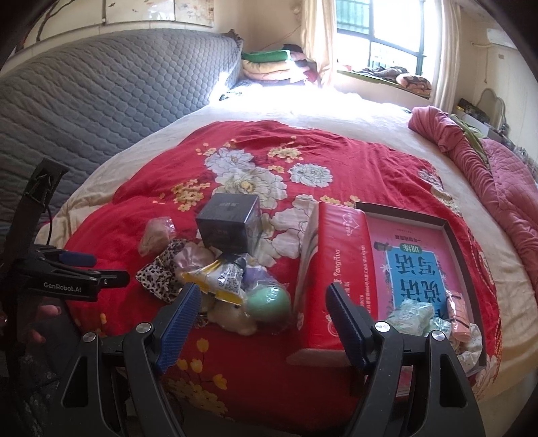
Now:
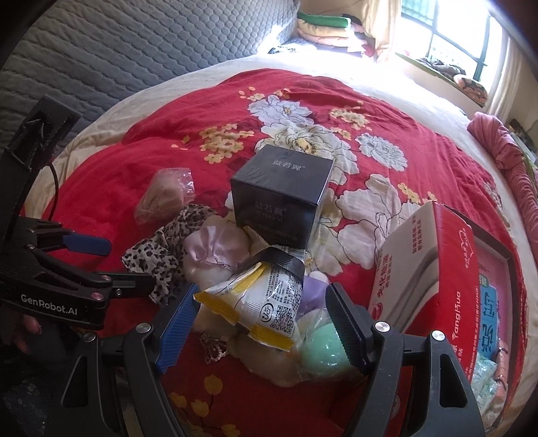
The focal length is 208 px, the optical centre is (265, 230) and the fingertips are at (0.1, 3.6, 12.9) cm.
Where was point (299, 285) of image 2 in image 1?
[241, 269]
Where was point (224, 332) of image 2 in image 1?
[203, 304]
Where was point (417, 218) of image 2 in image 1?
[311, 216]
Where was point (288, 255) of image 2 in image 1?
[235, 255]
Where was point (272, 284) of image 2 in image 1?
[224, 269]
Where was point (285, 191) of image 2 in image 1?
[227, 219]
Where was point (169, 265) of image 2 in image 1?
[166, 275]
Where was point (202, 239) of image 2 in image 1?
[184, 255]
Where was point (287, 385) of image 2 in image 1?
[248, 332]
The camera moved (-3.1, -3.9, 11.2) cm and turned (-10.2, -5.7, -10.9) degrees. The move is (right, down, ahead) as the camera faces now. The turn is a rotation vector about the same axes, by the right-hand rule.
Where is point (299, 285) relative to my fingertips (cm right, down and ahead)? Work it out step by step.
In image 1: (241, 269)
Lens distortion: small
Corrected for the turn = (241, 269) rotated by (10.2, 5.7, 10.9) degrees = (259, 228)
Parallax in y = 228 − 285 = -57 px
Pixels from centre = 228 − 230 = -2 px
Depth = (focal length × move down − pixels from centre × move ahead) ÷ parallax = (208 × (-3.9) − (-2) × 11.2) ÷ (-57) = (-811.2 − (-22.4)) ÷ (-57) = -788.8 ÷ (-57) = 13.8 cm
Right of the camera ≈ 2.4 cm
Down from the camera ≈ 3.8 cm
Offset = (right, down, depth) − fingertips = (2.4, 3.8, 13.8) − (0.1, 3.6, 12.9) = (2.3, 0.2, 0.9) cm
Between the fingers? maybe
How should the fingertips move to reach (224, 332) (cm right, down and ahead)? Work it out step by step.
In image 1: (203, 304)
Lens distortion: noticeable, but triangulation still works here
Corrected for the turn = (203, 304) rotated by (10.2, 5.7, 10.9) degrees = (218, 253)
Parallax in y = 253 − 332 = -79 px
Pixels from centre = 253 − 230 = 23 px
Depth = (focal length × move down − pixels from centre × move ahead) ÷ parallax = (208 × (-3.9) − 23 × 11.2) ÷ (-79) = (-811.2 − 257.6) ÷ (-79) = -1068.8 ÷ (-79) = 13.5 cm
Right of the camera ≈ -2.9 cm
Down from the camera ≈ 7.3 cm
Offset = (right, down, depth) − fingertips = (-2.9, 7.3, 13.5) − (0.1, 3.6, 12.9) = (-3.0, 3.7, 0.6) cm
Between the fingers? no
